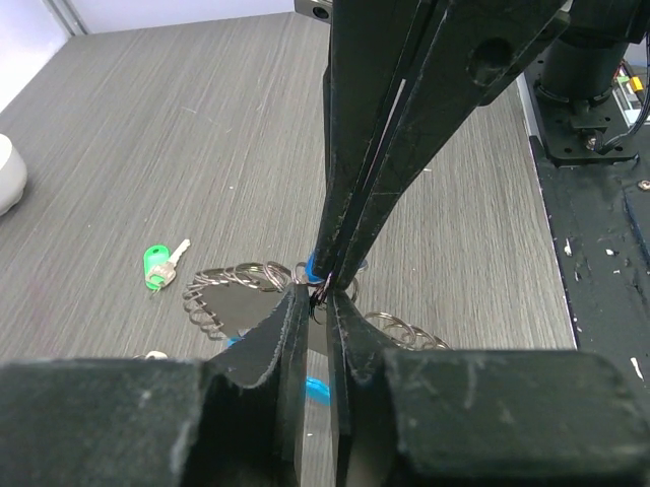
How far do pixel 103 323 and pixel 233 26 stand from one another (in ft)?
1.628

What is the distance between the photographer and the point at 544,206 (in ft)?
1.099

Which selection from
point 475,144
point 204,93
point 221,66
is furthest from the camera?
point 221,66

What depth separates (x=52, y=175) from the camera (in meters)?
0.464

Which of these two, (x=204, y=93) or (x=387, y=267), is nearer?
(x=387, y=267)

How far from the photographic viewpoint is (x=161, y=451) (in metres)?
0.030

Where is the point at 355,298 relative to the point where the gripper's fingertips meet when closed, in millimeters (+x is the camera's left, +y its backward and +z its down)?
(-26, -157, 23)

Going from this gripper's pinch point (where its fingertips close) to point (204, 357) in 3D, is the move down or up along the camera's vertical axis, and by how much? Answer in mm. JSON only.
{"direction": "down", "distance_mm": 66}

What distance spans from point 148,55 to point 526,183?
0.566 metres

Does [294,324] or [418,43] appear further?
[294,324]

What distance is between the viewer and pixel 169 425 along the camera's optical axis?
31mm

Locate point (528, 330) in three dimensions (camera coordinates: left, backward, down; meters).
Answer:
(-0.140, -0.274, 0.059)

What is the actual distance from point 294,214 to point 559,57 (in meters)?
0.282

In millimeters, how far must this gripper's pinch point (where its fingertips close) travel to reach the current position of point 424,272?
183

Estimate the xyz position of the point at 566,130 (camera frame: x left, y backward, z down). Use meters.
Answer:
(-0.223, -0.366, -0.107)

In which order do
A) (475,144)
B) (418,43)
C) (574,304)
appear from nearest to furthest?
(418,43)
(574,304)
(475,144)

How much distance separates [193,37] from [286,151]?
34.3 centimetres

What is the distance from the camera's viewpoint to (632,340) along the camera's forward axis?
0.854 feet

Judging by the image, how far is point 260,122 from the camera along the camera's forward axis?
0.460m

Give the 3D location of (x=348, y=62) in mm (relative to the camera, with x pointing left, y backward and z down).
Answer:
(-5, -88, -40)

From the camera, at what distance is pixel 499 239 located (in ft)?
1.051

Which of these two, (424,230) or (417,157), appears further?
(424,230)

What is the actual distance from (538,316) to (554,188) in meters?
0.127

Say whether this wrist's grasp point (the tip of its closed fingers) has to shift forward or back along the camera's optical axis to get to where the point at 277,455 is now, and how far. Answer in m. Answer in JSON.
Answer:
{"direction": "back", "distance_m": 0.080}

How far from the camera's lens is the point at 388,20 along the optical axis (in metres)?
0.081

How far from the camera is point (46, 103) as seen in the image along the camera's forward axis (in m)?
0.565

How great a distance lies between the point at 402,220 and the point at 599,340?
6.54 inches
